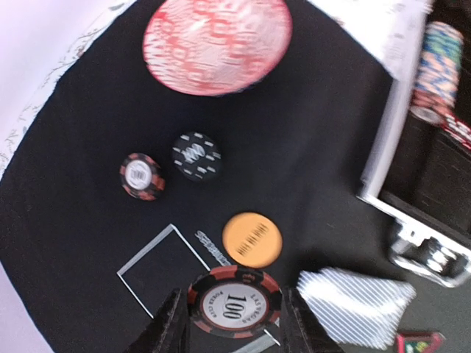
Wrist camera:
is the black chip seen at (196, 156) thinner than 1.9 centimetres across
Return a boolean.
false
Give me the range from the camera to the black chip seen at (196, 156). I need it in centimeters.
21.3 centimetres
Length of the straight line joining the red patterned bowl seen at (207, 47) and the red-and-black poker chip seen at (234, 301)? I need it in centimeters.
21.6 centimetres
Would you say the red patterned bowl seen at (207, 47) or the red-and-black poker chip seen at (234, 301) is farther from the camera?
the red patterned bowl
